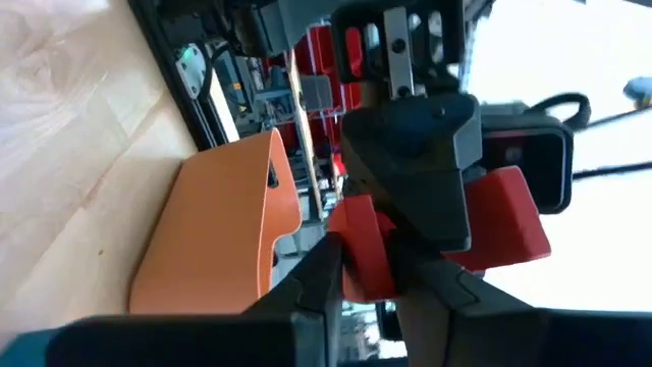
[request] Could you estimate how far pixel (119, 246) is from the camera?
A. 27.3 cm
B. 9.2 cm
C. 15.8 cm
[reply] A. 27.3 cm
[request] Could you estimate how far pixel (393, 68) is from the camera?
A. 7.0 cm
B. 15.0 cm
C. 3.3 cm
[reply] B. 15.0 cm
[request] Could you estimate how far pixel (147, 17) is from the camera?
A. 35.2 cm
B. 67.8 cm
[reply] A. 35.2 cm
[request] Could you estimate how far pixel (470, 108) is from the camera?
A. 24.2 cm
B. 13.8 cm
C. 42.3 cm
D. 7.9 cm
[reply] B. 13.8 cm
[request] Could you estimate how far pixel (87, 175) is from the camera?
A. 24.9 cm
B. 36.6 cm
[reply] A. 24.9 cm
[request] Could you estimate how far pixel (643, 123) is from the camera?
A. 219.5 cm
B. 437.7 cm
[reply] A. 219.5 cm
